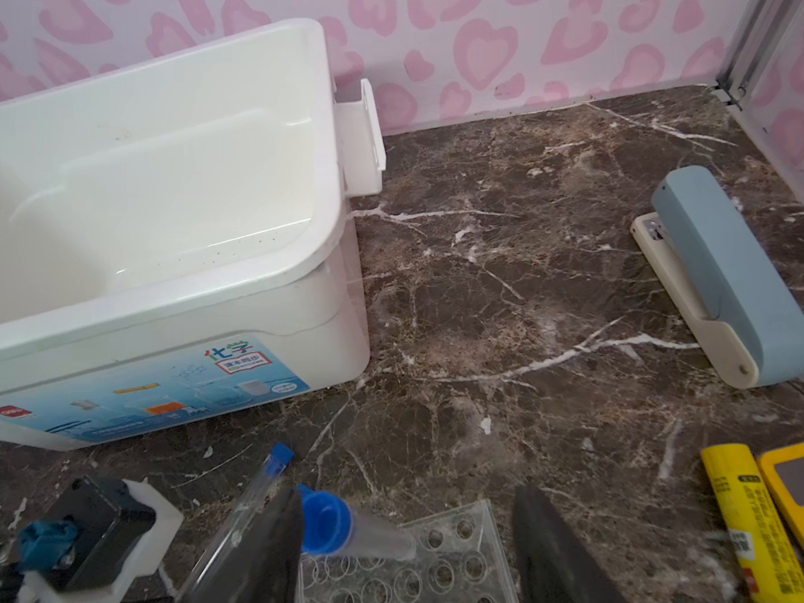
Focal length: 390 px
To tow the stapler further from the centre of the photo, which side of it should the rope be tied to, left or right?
Right.
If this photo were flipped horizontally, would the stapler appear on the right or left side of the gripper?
Left.
